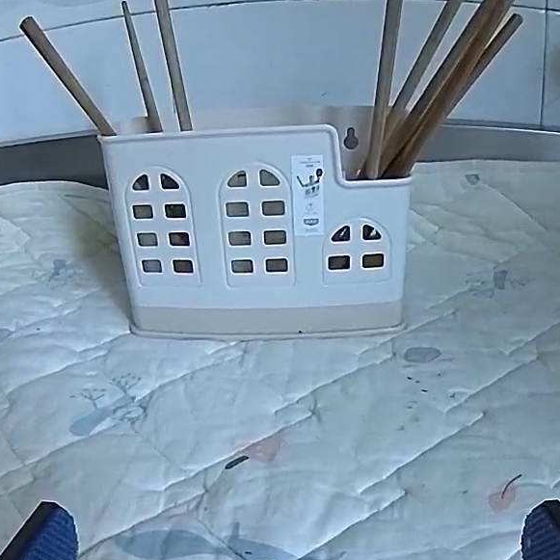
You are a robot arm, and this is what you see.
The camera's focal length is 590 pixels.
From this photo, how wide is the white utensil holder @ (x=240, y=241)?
~18.7cm.
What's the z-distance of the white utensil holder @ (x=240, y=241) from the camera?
~36.5cm.
